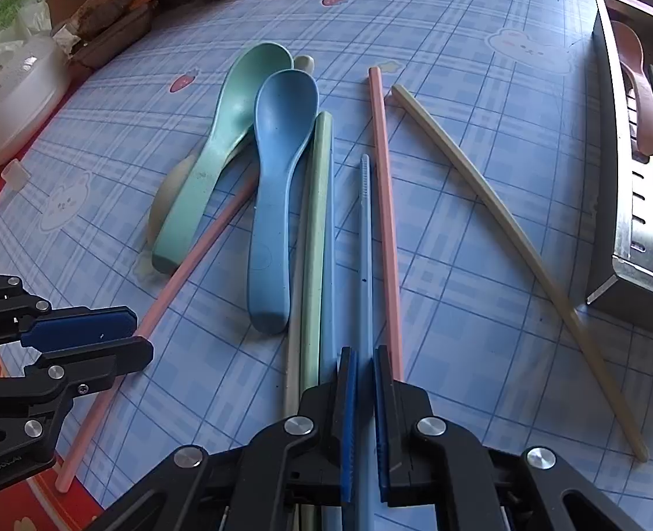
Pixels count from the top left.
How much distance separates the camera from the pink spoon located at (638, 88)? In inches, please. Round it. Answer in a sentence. The depth of the pink spoon located at (638, 88) is 5 in.
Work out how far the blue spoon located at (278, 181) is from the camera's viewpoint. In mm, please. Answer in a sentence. The blue spoon located at (278, 181) is at a depth of 155 mm.
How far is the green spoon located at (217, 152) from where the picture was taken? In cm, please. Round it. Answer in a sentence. The distance from the camera to the green spoon located at (217, 152) is 17 cm.
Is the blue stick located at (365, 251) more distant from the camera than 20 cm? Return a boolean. False
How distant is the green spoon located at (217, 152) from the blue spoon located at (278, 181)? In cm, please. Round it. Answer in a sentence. distance from the blue spoon located at (278, 181) to the green spoon located at (217, 152) is roughly 4 cm
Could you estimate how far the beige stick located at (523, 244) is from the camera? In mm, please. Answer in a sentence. Looking through the camera, the beige stick located at (523, 244) is about 132 mm away.
